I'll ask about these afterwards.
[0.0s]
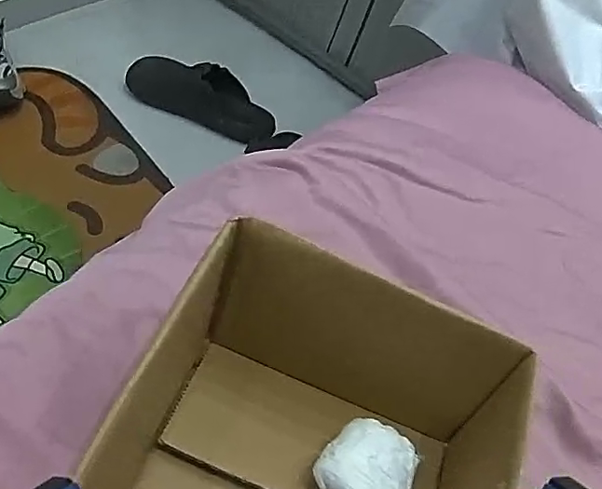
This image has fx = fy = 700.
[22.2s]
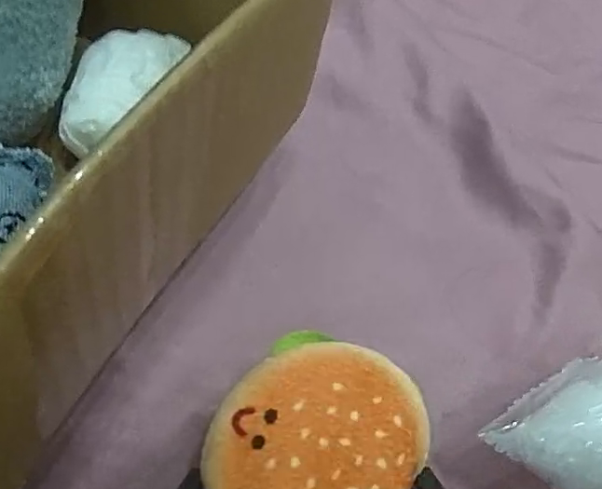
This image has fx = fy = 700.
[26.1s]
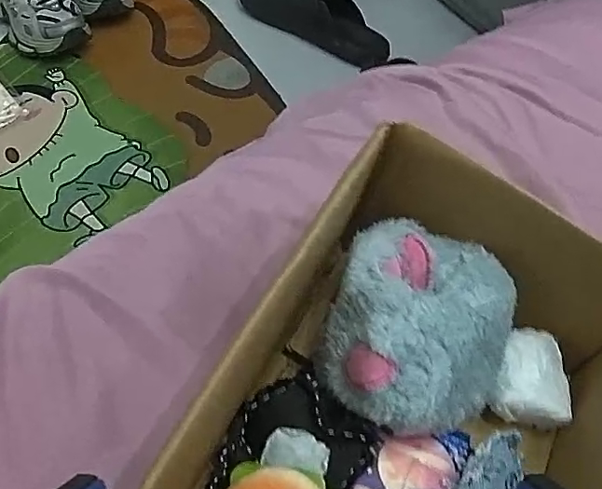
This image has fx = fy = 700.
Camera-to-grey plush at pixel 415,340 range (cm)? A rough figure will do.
about 25 cm
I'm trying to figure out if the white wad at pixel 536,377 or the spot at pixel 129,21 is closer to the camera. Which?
the white wad at pixel 536,377
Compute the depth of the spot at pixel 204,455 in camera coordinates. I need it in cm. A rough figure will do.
about 25 cm
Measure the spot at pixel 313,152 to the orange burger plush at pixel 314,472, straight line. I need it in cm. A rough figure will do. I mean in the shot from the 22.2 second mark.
about 14 cm
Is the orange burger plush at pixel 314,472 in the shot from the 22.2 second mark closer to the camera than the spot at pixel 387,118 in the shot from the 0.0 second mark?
yep
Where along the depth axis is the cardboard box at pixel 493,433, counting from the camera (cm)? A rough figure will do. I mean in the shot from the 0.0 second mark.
about 29 cm
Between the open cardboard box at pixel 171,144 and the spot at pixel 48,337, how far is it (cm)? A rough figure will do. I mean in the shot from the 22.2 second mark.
about 4 cm
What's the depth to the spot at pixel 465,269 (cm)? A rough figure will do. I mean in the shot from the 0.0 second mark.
about 46 cm
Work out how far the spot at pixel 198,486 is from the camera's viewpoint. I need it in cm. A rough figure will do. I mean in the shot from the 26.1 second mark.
about 27 cm
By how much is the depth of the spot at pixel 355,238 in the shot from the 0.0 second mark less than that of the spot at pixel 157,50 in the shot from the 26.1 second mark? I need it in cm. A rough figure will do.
64 cm
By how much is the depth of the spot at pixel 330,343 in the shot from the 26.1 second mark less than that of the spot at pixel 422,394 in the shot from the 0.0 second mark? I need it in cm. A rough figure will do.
6 cm
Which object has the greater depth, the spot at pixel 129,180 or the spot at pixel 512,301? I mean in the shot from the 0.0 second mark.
the spot at pixel 129,180
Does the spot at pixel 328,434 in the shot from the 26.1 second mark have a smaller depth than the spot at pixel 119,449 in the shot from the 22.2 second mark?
nope
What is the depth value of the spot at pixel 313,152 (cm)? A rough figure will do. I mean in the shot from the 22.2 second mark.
about 24 cm
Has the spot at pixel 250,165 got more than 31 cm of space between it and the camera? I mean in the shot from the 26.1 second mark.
yep
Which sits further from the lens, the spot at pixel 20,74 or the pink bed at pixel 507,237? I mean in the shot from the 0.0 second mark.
the spot at pixel 20,74
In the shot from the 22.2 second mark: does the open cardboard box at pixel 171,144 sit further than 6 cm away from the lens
yep
